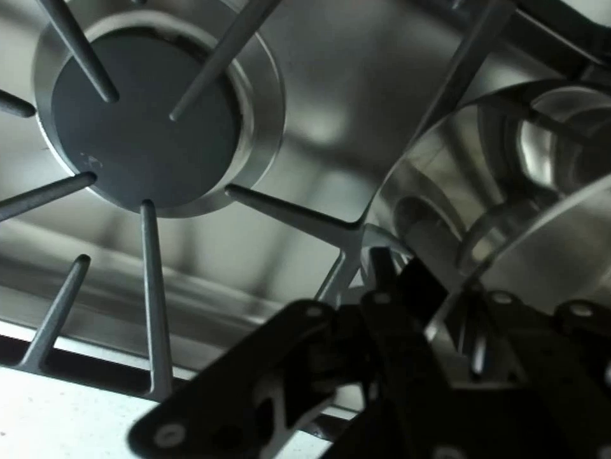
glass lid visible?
No.
